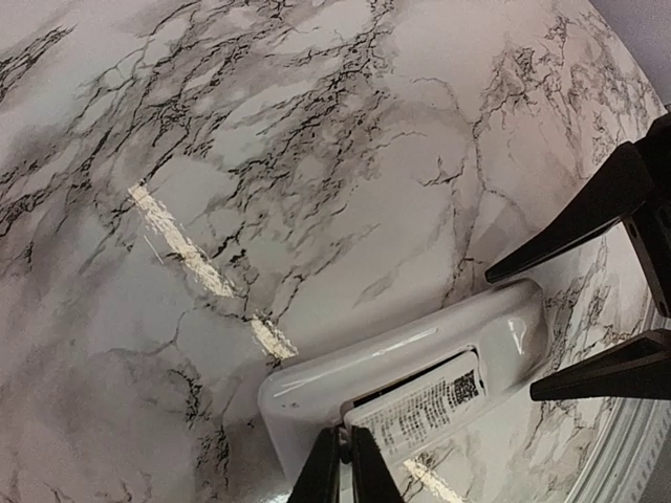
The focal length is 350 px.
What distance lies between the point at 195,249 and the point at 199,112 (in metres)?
0.058

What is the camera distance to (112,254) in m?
0.110

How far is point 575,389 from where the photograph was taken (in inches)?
4.30

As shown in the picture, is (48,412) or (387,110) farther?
(387,110)

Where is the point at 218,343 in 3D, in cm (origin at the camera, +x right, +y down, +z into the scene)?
(-4.3, 3.0, 11.7)

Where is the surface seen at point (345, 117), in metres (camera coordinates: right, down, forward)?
(0.002, -0.063, 0.150)

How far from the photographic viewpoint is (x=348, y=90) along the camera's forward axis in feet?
0.502

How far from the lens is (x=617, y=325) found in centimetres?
19.1

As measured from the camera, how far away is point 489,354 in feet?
0.404

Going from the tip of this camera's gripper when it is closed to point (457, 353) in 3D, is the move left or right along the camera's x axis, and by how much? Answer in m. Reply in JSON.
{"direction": "right", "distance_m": 0.040}

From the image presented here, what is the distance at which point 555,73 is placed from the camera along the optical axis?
0.222 metres

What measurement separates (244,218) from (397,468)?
118mm

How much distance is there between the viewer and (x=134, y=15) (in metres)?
0.126

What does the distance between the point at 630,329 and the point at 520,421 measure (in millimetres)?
134

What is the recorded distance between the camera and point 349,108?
0.151 meters

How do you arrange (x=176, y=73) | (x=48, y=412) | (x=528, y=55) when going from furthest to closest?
1. (x=528, y=55)
2. (x=176, y=73)
3. (x=48, y=412)

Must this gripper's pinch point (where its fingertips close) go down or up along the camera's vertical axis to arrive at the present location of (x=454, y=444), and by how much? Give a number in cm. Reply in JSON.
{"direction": "down", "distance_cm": 3.0}

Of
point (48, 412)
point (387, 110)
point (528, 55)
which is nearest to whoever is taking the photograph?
point (48, 412)

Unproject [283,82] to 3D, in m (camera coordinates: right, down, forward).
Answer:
(-0.026, -0.079, 0.143)

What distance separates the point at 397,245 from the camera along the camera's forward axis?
146mm

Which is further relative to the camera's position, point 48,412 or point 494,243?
point 494,243

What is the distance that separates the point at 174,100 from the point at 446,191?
0.128 meters

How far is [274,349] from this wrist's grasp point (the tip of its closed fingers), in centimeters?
4.4

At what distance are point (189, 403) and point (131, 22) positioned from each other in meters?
0.174

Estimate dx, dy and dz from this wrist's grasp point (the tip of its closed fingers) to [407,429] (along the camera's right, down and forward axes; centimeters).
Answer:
(2.0, 0.1, 1.0)

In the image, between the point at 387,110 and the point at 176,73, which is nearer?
the point at 176,73

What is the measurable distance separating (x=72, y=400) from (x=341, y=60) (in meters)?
0.187
